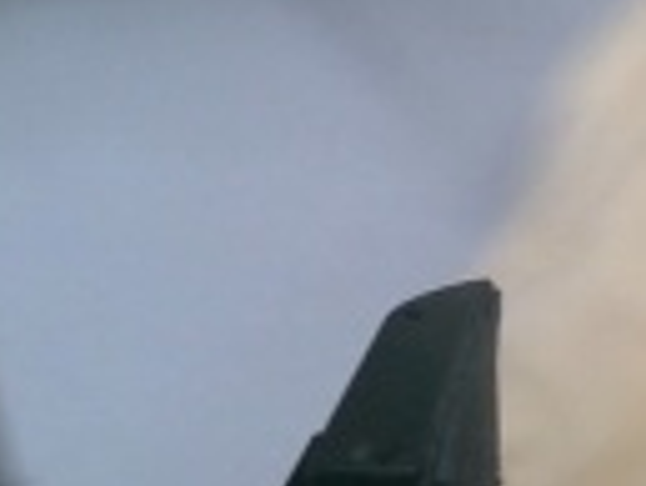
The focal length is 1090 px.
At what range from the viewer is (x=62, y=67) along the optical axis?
30.4 cm

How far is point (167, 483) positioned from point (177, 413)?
0.60 inches

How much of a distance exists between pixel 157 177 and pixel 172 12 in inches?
2.33

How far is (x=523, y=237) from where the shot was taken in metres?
0.220

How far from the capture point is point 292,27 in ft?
0.941

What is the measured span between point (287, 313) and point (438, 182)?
4.3 cm

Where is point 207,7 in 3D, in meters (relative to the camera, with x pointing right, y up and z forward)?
(-0.027, 0.061, 0.302)

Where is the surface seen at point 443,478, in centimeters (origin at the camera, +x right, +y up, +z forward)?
(0.8, -1.6, 7.6)

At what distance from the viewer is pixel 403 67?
265 millimetres

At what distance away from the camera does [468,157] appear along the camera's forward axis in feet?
0.788

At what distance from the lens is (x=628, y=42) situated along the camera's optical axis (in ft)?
0.771

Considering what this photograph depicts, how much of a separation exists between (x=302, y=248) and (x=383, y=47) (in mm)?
62

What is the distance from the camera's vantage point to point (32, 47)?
0.313 meters

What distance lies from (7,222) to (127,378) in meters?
0.060

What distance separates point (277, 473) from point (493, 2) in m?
0.131

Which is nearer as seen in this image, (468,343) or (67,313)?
(468,343)

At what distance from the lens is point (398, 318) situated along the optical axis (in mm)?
102

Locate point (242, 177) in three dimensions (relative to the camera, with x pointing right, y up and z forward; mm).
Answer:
(-16, 14, 258)

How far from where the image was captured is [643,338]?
7.00 inches
